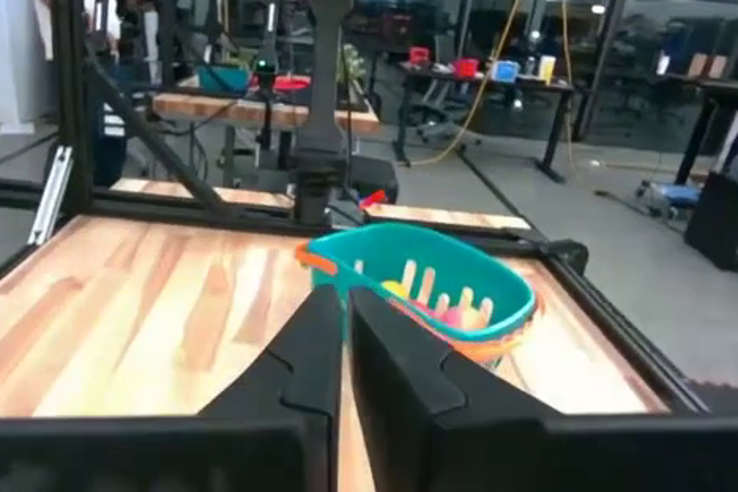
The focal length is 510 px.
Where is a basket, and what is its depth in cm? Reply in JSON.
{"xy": [447, 273], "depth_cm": 60.0}
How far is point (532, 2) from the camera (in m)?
4.437
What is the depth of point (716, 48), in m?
4.338
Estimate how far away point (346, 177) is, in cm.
77.0
